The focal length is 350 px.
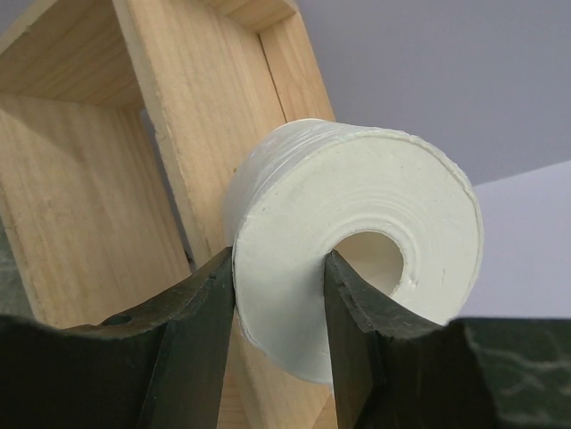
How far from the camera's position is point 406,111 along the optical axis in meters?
0.538

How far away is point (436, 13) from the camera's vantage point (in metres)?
0.469

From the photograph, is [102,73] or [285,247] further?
[102,73]

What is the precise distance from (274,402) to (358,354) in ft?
0.709

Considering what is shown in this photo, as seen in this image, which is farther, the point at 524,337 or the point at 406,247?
the point at 406,247

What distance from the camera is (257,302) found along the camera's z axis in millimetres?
137

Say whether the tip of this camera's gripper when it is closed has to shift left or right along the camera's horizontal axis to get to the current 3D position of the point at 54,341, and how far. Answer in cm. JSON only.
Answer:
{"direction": "left", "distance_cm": 2.1}

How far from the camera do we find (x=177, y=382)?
0.069m

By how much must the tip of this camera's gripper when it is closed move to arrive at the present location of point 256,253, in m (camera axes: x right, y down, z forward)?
(-0.008, -0.003, -0.017)

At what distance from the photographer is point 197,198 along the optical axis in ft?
0.769

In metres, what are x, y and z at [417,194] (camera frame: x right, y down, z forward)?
(0.048, -0.007, 0.135)

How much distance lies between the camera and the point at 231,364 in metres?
0.234

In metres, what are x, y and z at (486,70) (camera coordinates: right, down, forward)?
(0.268, -0.196, 0.479)

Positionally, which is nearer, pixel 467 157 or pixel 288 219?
pixel 288 219

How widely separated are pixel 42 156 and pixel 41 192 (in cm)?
4.0

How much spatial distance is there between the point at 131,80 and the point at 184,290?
0.387m

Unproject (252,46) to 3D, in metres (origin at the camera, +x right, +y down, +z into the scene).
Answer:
(-0.042, -0.176, 0.368)

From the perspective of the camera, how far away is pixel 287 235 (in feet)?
0.435

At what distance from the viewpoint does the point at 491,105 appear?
0.495 metres

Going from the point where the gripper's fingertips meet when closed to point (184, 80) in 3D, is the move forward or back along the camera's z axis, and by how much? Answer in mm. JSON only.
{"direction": "forward", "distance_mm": 105}

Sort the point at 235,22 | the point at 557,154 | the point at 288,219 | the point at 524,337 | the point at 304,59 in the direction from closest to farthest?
the point at 524,337 < the point at 288,219 < the point at 235,22 < the point at 304,59 < the point at 557,154

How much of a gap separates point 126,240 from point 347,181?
371 mm

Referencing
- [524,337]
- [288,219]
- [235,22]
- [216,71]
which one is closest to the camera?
[524,337]

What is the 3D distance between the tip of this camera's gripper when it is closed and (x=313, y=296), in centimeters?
2.2

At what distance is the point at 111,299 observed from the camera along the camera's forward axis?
1.270 feet

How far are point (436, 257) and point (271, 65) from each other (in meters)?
0.312

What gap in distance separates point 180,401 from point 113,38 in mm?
342
